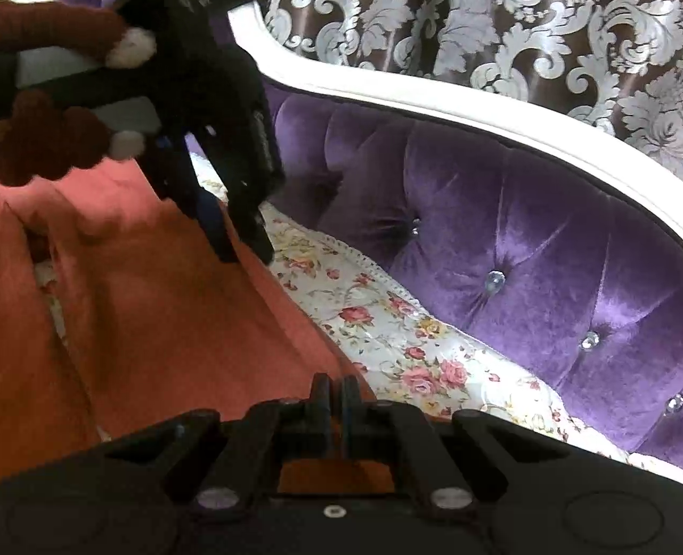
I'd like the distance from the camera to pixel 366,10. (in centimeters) ~48.1 cm.
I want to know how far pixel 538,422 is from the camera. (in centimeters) ~24.9 cm.
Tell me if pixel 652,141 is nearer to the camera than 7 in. No.
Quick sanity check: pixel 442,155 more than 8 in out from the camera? Yes.
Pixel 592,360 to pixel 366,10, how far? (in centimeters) ~52.7 cm.
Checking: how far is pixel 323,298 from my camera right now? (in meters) ~0.303 m.
